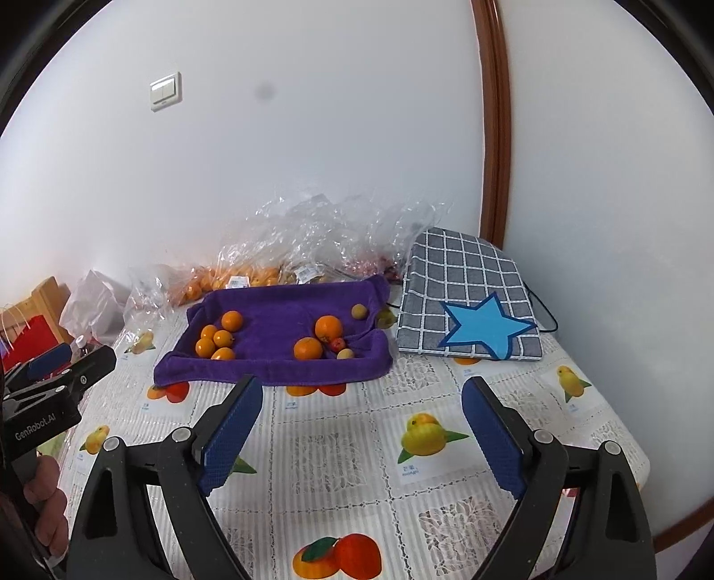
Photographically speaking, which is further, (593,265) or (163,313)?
(163,313)

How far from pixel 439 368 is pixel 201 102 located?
2.465ft

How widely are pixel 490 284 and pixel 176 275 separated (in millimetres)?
669

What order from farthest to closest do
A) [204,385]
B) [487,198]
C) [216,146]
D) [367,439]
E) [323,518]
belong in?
1. [487,198]
2. [216,146]
3. [204,385]
4. [367,439]
5. [323,518]

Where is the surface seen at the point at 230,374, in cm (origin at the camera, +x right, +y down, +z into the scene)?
(-19.0, 10.3, 35.6)

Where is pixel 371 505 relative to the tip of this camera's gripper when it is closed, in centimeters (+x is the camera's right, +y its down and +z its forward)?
(0.8, 16.6, 9.2)

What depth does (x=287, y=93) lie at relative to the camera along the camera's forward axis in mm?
472

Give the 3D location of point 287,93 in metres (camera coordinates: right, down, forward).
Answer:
(-0.169, -0.476, 0.472)

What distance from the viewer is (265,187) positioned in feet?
1.903

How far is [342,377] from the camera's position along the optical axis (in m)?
0.359

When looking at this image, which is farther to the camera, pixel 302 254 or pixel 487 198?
pixel 487 198

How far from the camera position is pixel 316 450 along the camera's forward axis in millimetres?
280

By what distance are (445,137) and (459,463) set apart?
680 millimetres

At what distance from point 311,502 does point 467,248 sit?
0.536 metres

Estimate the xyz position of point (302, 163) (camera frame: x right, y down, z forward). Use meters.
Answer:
(-0.139, -0.324, 0.568)

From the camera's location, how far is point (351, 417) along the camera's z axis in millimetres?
319

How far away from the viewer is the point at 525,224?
568 millimetres

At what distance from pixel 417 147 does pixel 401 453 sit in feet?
2.091

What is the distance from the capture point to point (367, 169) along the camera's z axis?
59.8 cm

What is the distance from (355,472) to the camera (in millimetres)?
255

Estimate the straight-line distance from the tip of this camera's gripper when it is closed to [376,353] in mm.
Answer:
239

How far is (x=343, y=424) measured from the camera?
1.022 ft

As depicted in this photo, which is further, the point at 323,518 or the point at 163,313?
the point at 163,313

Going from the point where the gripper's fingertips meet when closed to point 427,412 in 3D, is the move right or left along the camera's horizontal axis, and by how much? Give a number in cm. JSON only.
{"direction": "right", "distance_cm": 8.1}

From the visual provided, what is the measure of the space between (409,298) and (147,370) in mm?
496

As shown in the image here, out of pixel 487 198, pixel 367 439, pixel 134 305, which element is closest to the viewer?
pixel 367 439

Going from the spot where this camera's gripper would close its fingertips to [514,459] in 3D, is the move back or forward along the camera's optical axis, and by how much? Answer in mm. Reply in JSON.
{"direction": "back", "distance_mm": 65}
